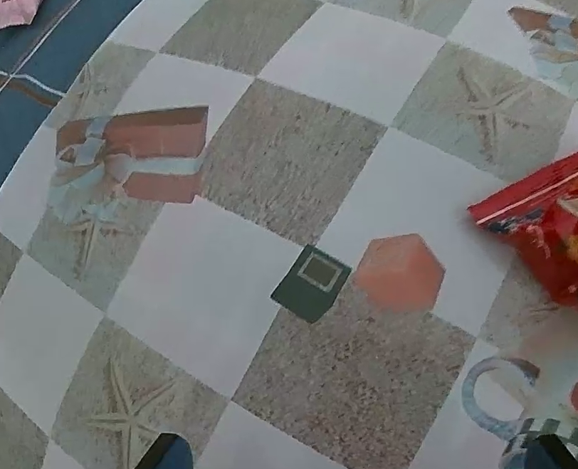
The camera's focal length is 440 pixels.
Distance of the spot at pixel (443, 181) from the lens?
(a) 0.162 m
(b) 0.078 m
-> (a) 0.162 m
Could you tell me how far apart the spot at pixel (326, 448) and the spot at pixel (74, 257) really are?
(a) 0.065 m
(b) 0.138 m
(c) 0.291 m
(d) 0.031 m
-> (b) 0.138 m
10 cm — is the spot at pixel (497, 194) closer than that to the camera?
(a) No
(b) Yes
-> (a) No
